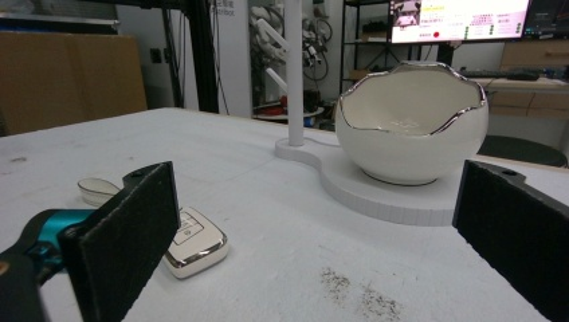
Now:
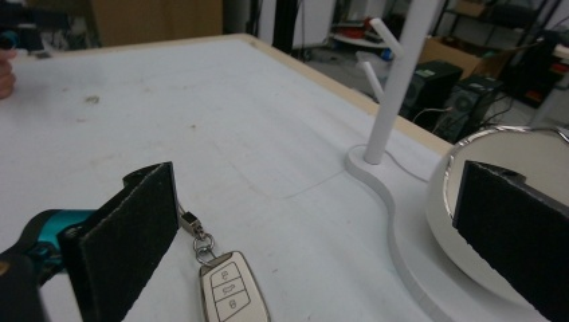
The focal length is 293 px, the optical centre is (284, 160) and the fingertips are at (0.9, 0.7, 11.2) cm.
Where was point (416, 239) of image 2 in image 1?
[344, 173]
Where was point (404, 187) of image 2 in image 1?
[326, 151]
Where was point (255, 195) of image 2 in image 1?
[199, 183]
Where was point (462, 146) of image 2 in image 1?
[350, 92]
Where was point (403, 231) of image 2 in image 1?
[331, 171]
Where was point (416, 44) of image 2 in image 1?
[297, 38]
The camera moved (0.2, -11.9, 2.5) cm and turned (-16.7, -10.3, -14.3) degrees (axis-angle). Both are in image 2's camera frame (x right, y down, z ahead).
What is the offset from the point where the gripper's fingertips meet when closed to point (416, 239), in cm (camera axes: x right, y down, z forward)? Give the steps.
Match in image 1: (344, 173)
Lens distortion: small
Without the rotation = (344, 173) rotated by (16.7, 10.3, 14.3) degrees = (409, 108)
Shift in y = 108 - 239 = -131 px
Pixels from centre = 108 - 160 = -52 px
Depth = (focal length * move down - pixels from centre * move ahead) / shift = (293 * (-11.9) - (-52) * 2.5) / (-131) = (-3486.7 - (-130)) / (-131) = -3356.7 / (-131) = 25.6 cm
Right of the camera: about 11.7 cm
Down from the camera: about 6.9 cm
From the fingertips = (right, down, depth) - fingertips = (11.7, 6.9, 25.6) - (0.9, 0.7, 11.2) = (10.8, 6.2, 14.4) cm
Would closing now pinch that exact spot? no
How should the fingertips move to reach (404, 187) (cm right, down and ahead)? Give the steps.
Match in image 1: (326, 151)
Lens distortion: small
Without the rotation = (326, 151) rotated by (16.7, 10.3, 14.3) degrees = (397, 80)
Shift in y = 80 - 187 = -107 px
Pixels from centre = 80 - 160 = -80 px
Depth = (focal length * move down - pixels from centre * move ahead) / shift = (293 * (-11.9) - (-80) * 2.5) / (-107) = (-3486.7 - (-200)) / (-107) = -3286.7 / (-107) = 30.7 cm
Right of the camera = (x - centre x) * depth / focal length = (404 - 284) * 30.7 / 293 = 12.6 cm
Down from the camera = (y - centre y) * depth / focal length = (187 - 160) * 30.7 / 293 = 2.8 cm
From the fingertips = (right, down, depth) - fingertips = (12.6, 2.8, 30.7) - (0.9, 0.7, 11.2) = (11.7, 2.1, 19.5) cm
Would closing now pinch that exact spot? no
